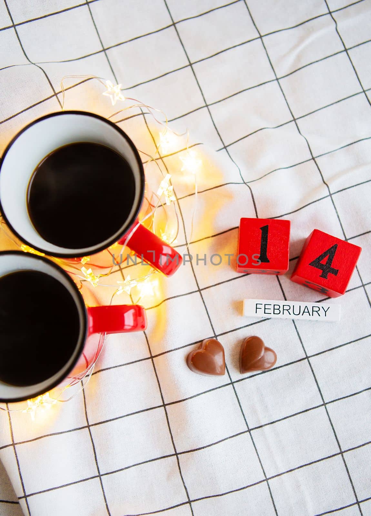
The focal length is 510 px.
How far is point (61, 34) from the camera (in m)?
0.422
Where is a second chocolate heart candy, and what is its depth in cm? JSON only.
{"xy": [208, 358], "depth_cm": 36.7}
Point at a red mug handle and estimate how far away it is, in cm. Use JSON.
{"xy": [154, 250], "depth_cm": 31.9}
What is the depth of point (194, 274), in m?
0.390
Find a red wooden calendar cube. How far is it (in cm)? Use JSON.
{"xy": [326, 263], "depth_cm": 36.5}
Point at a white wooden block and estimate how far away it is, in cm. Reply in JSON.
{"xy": [291, 309], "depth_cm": 37.6}
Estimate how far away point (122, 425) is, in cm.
37.3
